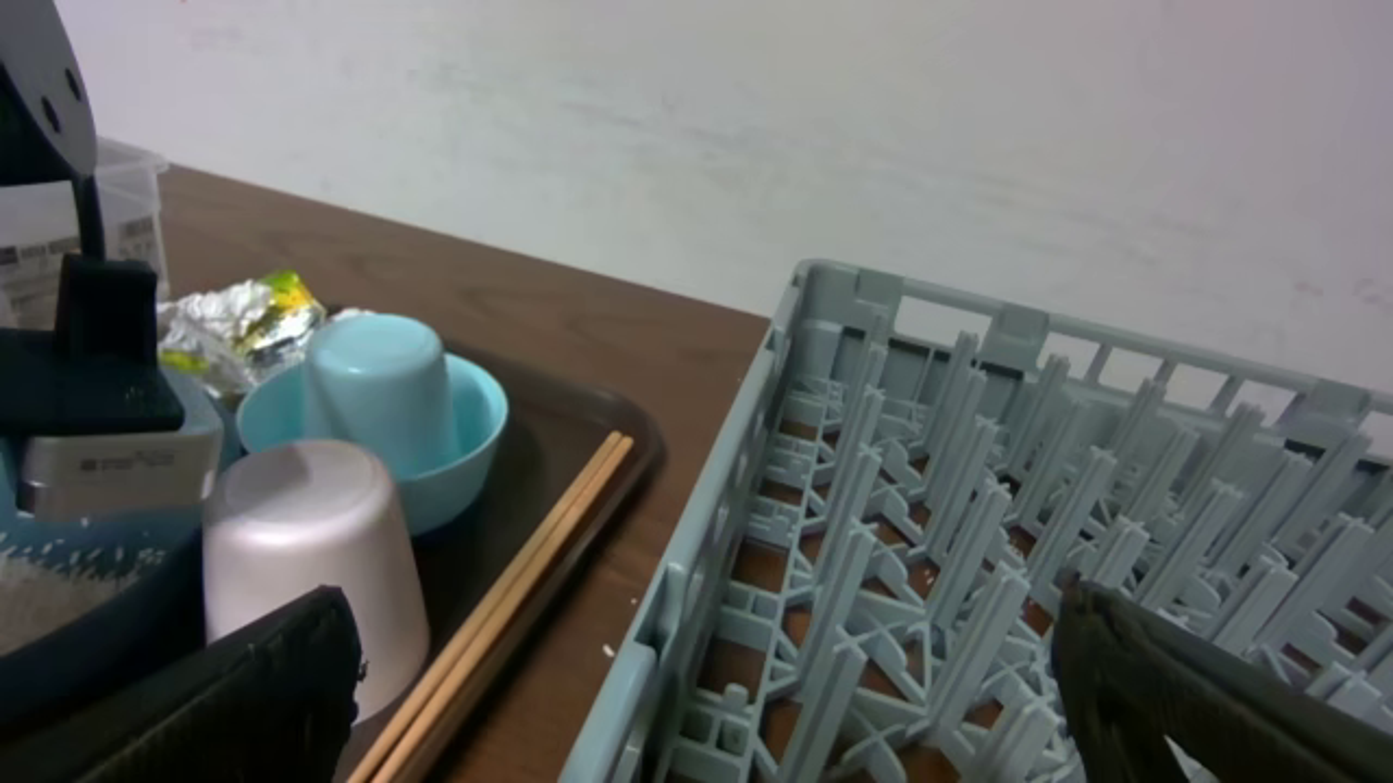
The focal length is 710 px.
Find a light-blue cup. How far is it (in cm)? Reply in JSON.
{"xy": [340, 401], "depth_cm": 29.3}
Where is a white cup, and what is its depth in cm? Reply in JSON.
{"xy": [301, 512], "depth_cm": 21.8}
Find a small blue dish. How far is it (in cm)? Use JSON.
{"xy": [438, 490], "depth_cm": 31.2}
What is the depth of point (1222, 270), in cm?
51.0
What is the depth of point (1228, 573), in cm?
39.9
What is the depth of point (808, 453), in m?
0.43
